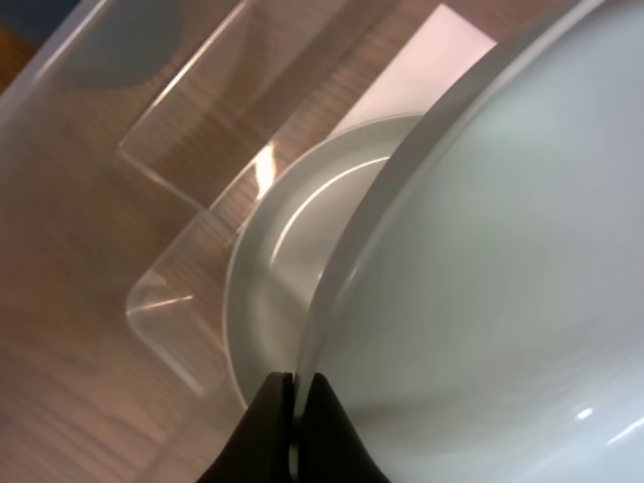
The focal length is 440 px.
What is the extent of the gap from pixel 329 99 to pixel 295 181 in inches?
1.99

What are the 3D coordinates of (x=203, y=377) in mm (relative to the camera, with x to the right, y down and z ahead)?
(-65, 74, 234)

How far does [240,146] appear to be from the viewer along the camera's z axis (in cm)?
24.2

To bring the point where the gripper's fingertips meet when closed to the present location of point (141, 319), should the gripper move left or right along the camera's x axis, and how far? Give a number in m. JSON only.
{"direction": "left", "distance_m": 0.095}

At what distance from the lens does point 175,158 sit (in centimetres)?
24.4

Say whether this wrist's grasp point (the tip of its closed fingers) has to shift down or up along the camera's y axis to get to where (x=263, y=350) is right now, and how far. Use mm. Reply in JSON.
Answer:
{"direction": "down", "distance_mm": 24}

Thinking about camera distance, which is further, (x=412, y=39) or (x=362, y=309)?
(x=412, y=39)

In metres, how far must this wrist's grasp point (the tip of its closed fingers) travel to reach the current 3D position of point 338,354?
0.01

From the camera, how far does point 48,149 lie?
248 mm

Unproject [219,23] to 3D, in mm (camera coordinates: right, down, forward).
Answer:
(-60, -126, 247)

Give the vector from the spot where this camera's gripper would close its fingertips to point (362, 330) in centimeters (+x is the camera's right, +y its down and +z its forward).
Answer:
(1.6, -1.4, 0.5)

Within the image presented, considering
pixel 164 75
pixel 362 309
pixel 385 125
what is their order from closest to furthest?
1. pixel 362 309
2. pixel 385 125
3. pixel 164 75

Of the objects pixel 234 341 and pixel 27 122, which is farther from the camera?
pixel 27 122

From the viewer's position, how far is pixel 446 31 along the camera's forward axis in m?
0.24

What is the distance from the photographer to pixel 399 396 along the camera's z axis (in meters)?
0.12

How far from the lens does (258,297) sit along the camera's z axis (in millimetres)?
230

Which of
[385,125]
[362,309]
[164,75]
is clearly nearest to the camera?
[362,309]

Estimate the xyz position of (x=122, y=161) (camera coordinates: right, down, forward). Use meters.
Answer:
(-0.116, -0.047, 0.245)

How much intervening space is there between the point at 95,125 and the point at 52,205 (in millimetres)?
54

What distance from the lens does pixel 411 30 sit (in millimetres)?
239

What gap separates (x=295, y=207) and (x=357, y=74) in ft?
0.27

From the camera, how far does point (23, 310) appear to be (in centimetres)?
24.4

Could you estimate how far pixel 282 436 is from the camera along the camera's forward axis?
70 mm

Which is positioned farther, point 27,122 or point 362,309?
point 27,122

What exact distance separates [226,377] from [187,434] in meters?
0.04

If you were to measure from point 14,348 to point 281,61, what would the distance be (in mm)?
228

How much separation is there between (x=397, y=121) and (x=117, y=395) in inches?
8.43
